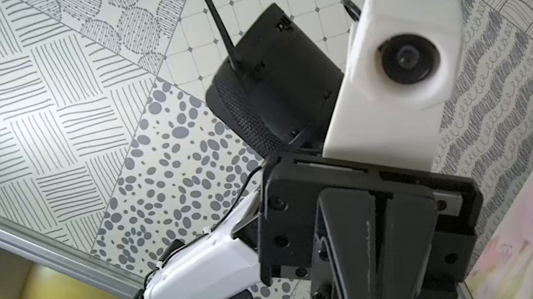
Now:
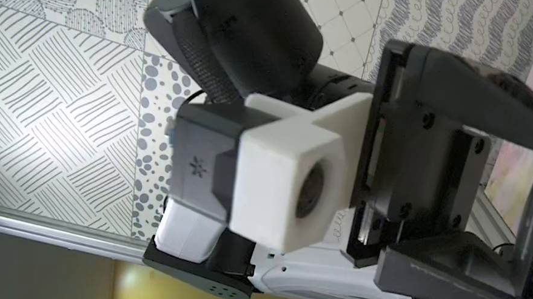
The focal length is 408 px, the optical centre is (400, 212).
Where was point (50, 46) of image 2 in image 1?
[56, 48]
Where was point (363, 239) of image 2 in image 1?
moved
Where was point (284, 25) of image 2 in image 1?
moved
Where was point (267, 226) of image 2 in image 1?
moved
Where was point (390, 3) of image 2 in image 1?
hidden
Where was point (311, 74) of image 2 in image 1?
moved
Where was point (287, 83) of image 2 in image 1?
moved
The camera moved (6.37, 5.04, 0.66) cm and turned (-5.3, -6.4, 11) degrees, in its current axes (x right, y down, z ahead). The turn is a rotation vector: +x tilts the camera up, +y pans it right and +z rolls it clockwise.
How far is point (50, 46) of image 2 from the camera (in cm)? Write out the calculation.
In image 1: (56, 48)
Lens distortion: small, but non-square pixels can throw off triangulation
Estimated depth ≈ 62.7 cm
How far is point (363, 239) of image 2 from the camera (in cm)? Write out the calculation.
In image 1: it moved, so can't triangulate
Estimated depth ≈ 20.0 cm
